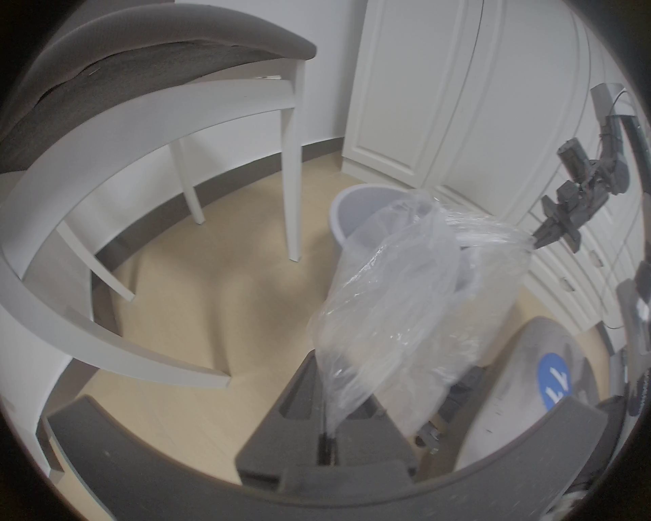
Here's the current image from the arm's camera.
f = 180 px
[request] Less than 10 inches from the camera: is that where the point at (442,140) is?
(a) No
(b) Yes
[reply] a
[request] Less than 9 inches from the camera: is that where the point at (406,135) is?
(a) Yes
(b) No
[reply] b
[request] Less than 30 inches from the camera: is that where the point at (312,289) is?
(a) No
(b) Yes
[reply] b
